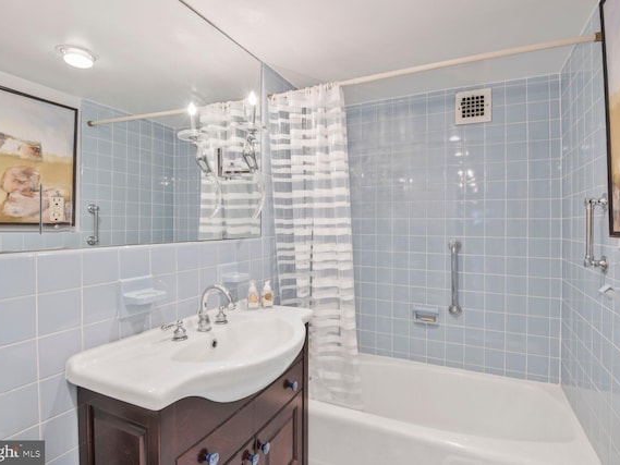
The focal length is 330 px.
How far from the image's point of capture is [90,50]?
3.75 feet

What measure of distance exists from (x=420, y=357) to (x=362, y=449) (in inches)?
38.4

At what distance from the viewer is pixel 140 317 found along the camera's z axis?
1230 mm

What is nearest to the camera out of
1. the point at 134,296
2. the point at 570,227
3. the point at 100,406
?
the point at 100,406

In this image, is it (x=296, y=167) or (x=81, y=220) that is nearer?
(x=81, y=220)

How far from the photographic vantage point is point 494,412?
205 centimetres

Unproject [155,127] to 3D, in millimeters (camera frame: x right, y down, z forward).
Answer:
(-618, -419, 1357)

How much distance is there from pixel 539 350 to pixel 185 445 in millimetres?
2153

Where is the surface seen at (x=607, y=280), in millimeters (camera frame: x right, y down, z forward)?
(1199, 193, 1320)

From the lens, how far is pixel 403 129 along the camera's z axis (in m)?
2.38

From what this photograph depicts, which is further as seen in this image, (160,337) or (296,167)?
(296,167)

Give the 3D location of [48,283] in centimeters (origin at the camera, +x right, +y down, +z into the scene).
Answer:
(-73, 14, 96)

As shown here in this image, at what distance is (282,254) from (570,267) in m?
1.64

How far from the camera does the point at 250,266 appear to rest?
1823 millimetres

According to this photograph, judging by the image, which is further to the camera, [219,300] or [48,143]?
[219,300]

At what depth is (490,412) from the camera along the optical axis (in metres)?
2.06

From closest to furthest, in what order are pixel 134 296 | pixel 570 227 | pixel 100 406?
pixel 100 406
pixel 134 296
pixel 570 227

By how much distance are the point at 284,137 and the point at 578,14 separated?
1.53 meters

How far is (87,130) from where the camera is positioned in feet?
3.67

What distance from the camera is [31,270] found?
92cm

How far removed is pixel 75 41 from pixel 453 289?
2.31 metres

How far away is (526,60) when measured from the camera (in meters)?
1.87

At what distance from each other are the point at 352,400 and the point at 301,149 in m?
1.51
